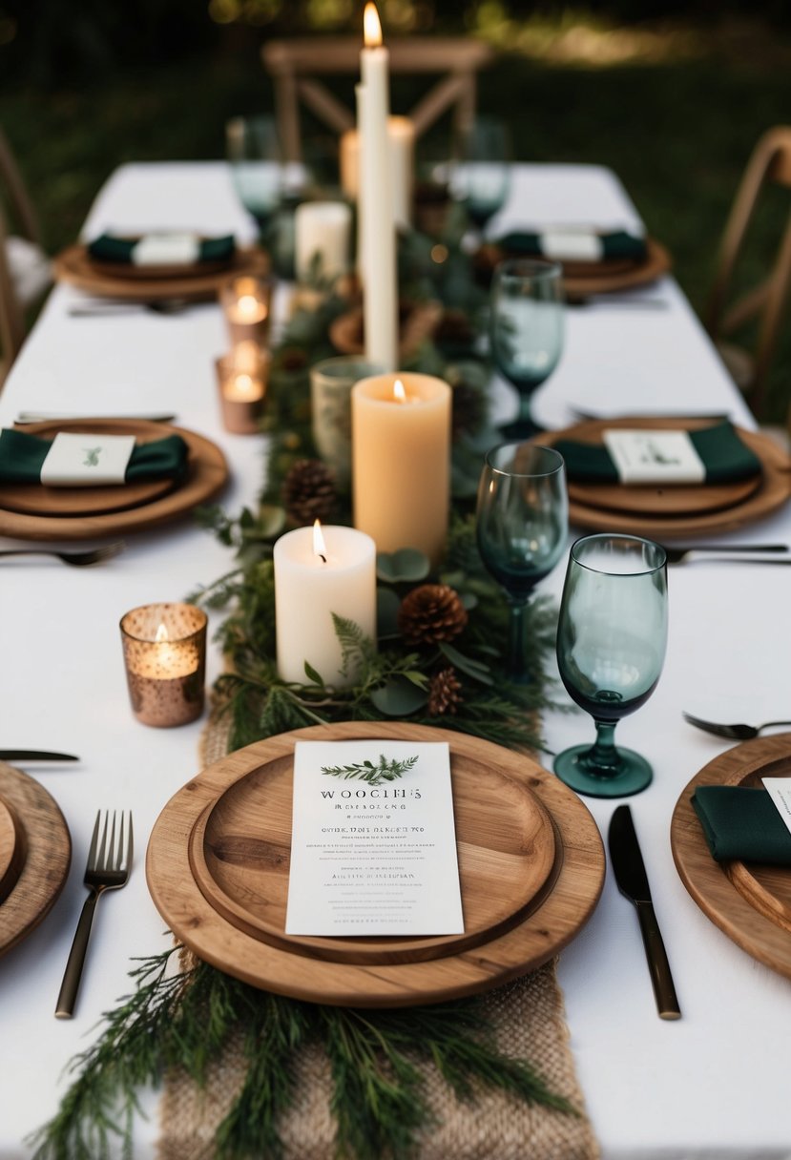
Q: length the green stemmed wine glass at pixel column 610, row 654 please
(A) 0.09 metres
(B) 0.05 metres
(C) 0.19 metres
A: C
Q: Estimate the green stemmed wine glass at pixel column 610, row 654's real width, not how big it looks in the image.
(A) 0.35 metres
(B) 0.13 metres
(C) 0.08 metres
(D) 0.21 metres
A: C
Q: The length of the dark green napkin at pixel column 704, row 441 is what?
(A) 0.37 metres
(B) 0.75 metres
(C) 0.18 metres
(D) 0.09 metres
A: C
